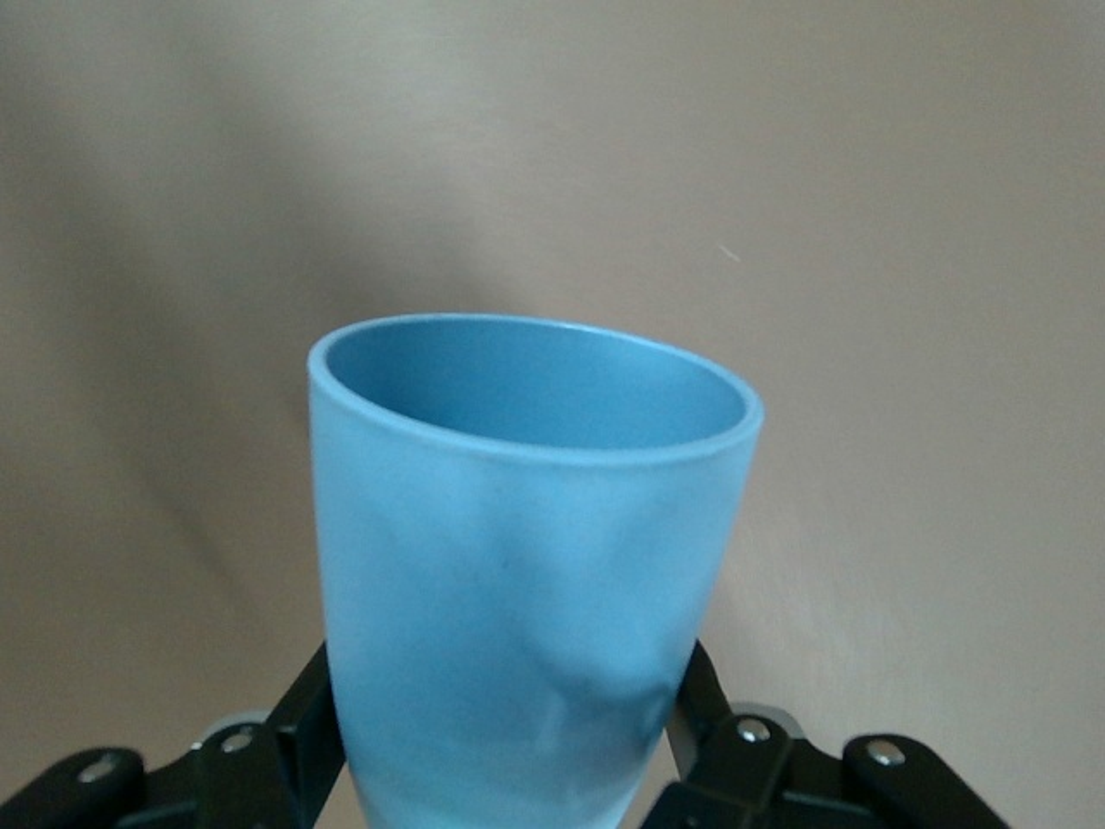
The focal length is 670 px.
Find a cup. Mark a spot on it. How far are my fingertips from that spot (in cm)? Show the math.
Where the fingertips would meet: pixel (512, 660), depth ≈ 16.4 cm
Cup: pixel (530, 479), depth ≈ 9.2 cm
Forward = object depth − fingertip depth = 9.2 − 16.4 = -7.2 cm
Right of the fingertips ≈ 0.7 cm
Down from the fingertips ≈ -5.1 cm
Distance = √(forward² + right² + down²) = √((-7.2)² + 0.7² + (-5.1)²) = 8.9 cm
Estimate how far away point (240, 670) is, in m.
0.302
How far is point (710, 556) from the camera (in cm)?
12.1
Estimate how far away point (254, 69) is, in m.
0.307
